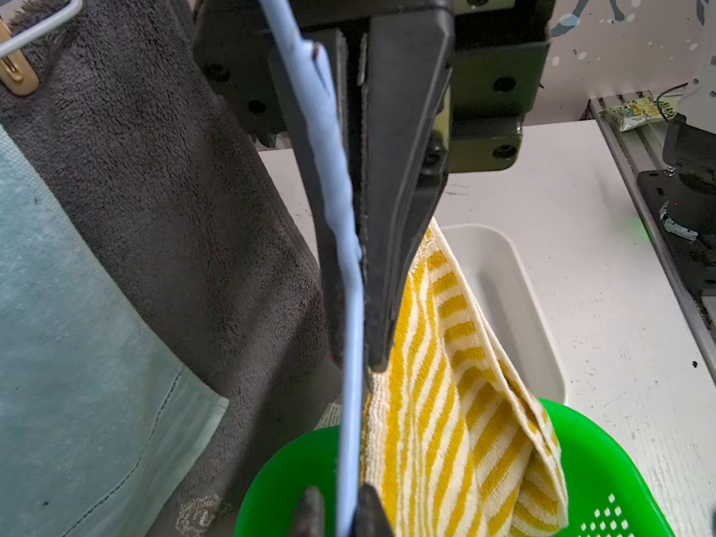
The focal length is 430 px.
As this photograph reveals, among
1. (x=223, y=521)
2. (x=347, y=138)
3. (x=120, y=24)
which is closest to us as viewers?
(x=347, y=138)

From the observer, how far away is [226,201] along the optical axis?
0.277m

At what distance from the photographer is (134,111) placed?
214 millimetres

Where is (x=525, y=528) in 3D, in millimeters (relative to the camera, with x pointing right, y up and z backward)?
(98, -143, -265)

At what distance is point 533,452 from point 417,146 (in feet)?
0.638

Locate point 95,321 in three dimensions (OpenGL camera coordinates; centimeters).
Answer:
(-13.0, -2.4, -20.8)

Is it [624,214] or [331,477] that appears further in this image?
[624,214]

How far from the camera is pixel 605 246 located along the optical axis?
1.766 ft

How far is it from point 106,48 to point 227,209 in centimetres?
10.9

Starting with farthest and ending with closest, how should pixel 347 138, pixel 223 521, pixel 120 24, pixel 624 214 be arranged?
pixel 624 214 → pixel 223 521 → pixel 120 24 → pixel 347 138

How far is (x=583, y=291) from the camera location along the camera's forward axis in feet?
1.642

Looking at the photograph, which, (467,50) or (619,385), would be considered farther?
(619,385)

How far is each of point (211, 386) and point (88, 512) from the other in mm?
101

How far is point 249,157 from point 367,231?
0.195m

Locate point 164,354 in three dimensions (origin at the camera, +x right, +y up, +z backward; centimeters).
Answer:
(-12.3, -5.1, -27.0)

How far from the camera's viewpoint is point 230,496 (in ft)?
1.241

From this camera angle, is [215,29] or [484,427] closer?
[215,29]

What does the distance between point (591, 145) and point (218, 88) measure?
0.683m

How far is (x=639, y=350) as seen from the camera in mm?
445

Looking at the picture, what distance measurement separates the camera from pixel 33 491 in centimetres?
22.6

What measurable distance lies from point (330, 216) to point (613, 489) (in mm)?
299

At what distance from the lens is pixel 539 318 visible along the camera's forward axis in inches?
16.04

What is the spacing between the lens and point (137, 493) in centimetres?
27.9
